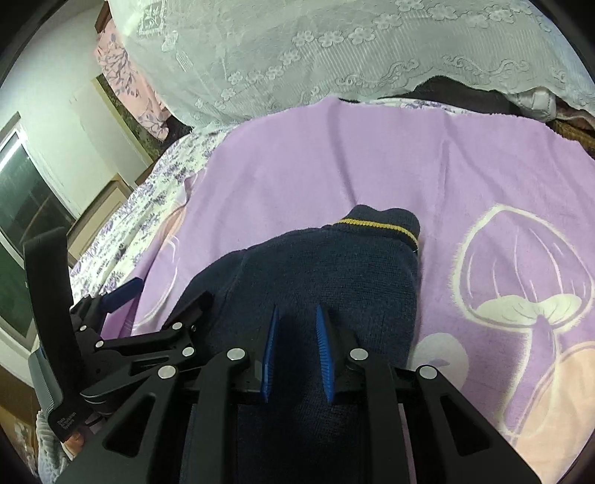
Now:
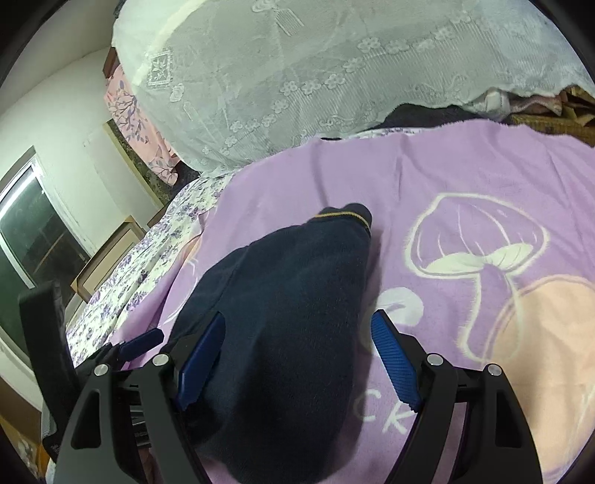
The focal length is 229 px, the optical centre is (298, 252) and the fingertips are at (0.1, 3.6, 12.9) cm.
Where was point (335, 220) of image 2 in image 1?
[377, 236]
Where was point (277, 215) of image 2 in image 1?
[281, 192]
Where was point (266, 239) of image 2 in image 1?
[275, 244]
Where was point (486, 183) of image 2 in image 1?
[545, 205]
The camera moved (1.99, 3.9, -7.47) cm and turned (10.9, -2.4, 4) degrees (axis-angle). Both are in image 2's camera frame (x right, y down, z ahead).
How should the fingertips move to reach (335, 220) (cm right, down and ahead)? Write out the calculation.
Match in image 1: (377, 236)
Lens distortion: small
Corrected for the turn = (377, 236) rotated by (-10.9, 2.4, -4) degrees = (388, 274)
Disparity in y = 274 − 220 = 54 px
Pixels from centre = 274 − 252 = 22 px
Depth = (focal length × move down − pixels from centre × move ahead) / disparity = (229 × 3.9 − 22 × (-7.47)) / 54 = (893.1 − (-164.34)) / 54 = 1057.44 / 54 = 19.6 cm
Right of the camera = (x − centre x) × depth / focal length = (335 − 298) × 19.6 / 229 = 3.2 cm
Down from the camera = (y − centre y) × depth / focal length = (220 − 252) × 19.6 / 229 = -2.7 cm
From the fingertips = (right, down, depth) − fingertips = (3.2, -2.7, 19.6) − (0.1, 3.6, 12.9) = (3.1, -6.3, 6.7) cm
Between the fingers? no
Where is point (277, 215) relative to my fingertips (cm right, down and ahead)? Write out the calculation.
Match in image 1: (281, 192)
Lens distortion: small
Corrected for the turn = (281, 192) rotated by (-10.9, 2.4, -4) degrees = (288, 238)
Disparity in y = 238 − 215 = 23 px
Pixels from centre = 238 − 252 = -14 px
Depth = (focal length × move down − pixels from centre × move ahead) / disparity = (229 × 3.9 − (-14) × (-7.47)) / 23 = (893.1 − 104.58) / 23 = 788.52 / 23 = 34.3 cm
Right of the camera ≈ -3.2 cm
Down from the camera ≈ -5.7 cm
From the fingertips = (right, down, depth) − fingertips = (-3.2, -5.7, 34.3) − (0.1, 3.6, 12.9) = (-3.3, -9.3, 21.4) cm
Between the fingers? no
